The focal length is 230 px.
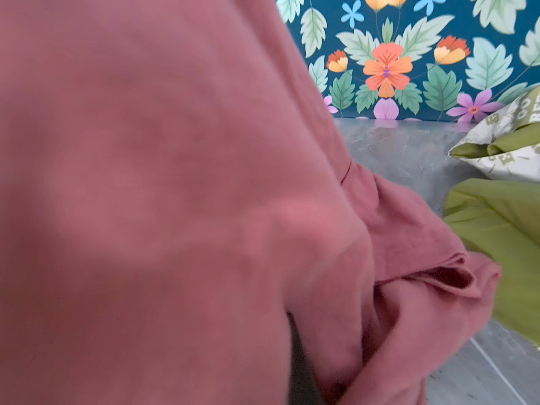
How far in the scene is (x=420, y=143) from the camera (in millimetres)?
347

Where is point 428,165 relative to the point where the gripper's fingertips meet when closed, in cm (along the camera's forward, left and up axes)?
(22.9, -23.0, 9.8)

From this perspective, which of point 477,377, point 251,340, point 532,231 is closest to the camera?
point 251,340

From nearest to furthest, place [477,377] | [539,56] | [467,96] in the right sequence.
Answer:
[477,377] → [539,56] → [467,96]

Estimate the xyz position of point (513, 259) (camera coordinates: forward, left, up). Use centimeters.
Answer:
(18.1, -19.7, -4.3)

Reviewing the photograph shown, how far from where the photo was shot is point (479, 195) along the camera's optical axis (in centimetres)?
21.4

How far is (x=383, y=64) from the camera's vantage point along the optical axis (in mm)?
348

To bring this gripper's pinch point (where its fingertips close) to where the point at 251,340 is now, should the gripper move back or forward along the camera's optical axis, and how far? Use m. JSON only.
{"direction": "back", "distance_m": 0.024}

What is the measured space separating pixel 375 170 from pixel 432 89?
144mm

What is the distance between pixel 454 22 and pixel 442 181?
0.186 meters

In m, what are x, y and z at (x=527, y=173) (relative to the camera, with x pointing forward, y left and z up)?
(0.235, -0.274, 0.029)

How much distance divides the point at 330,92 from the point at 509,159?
0.936ft

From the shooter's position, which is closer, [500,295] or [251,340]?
[251,340]

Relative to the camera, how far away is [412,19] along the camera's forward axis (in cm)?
28.9

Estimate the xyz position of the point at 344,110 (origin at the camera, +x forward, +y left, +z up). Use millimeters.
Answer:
(449, -151, 174)

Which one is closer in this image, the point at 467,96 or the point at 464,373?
the point at 464,373

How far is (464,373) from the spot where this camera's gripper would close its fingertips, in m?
0.238

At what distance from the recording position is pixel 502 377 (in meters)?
0.202

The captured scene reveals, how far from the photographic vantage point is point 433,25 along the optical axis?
28.3 cm

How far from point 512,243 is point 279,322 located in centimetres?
22.6

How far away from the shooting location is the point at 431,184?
0.310 meters

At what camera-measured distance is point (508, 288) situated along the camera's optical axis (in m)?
0.174

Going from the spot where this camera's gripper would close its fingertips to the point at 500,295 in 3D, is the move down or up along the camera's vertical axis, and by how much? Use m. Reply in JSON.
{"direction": "down", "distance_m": 0.021}

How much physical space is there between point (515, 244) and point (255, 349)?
0.236 m

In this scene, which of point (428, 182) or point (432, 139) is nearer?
point (428, 182)

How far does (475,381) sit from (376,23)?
406mm

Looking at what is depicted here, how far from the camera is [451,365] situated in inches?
8.59
